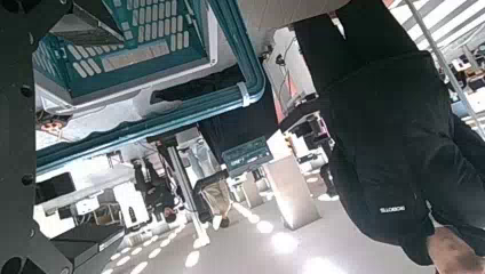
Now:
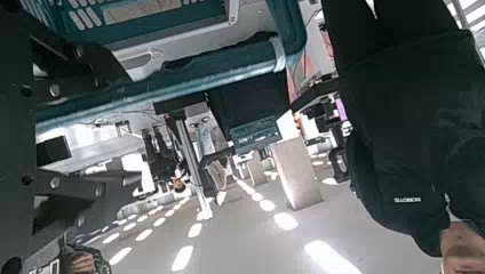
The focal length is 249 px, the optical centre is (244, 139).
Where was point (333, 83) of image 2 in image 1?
[315, 103]
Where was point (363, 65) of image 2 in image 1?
[339, 85]
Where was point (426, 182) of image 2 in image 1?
[408, 189]
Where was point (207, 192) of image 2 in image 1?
[203, 217]
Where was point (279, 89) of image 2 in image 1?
[266, 112]
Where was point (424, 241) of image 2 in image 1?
[413, 250]
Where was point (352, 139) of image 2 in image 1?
[337, 154]
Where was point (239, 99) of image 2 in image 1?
[229, 123]
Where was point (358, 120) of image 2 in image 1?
[340, 136]
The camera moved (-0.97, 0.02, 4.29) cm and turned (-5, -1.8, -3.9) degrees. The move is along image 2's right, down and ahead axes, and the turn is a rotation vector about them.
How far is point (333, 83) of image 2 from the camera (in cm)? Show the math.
In image 1: (315, 103)
Lens distortion: small
With the camera's turn undone = (315, 103) rotated by (5, 1.8, 3.9) degrees = (328, 85)
Shift in x = 328 - 333 = -5 px, too small to triangulate
Estimated depth ~ 177.5 cm
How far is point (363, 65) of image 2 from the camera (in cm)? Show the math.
In image 1: (339, 85)
Lens distortion: small
With the camera's turn undone = (339, 85) rotated by (5, 1.8, 3.9) degrees = (355, 68)
Shift in x = 355 - 363 = -8 px, too small to triangulate
Estimated depth ~ 84.7 cm
